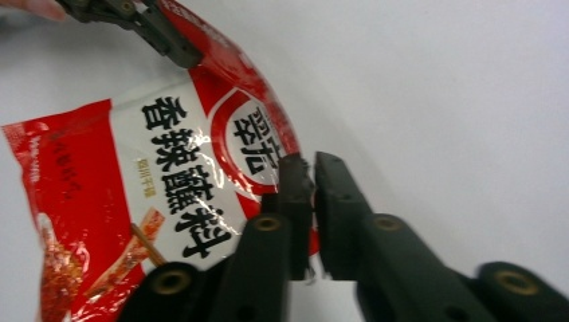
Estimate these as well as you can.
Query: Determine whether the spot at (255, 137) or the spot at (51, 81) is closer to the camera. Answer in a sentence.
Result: That would be the spot at (255, 137).
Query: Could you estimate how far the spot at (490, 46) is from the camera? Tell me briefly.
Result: 0.204 m.
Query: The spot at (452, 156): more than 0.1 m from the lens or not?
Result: Yes
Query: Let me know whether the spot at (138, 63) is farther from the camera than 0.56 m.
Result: No
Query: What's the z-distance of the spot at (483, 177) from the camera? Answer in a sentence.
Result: Its depth is about 0.168 m.
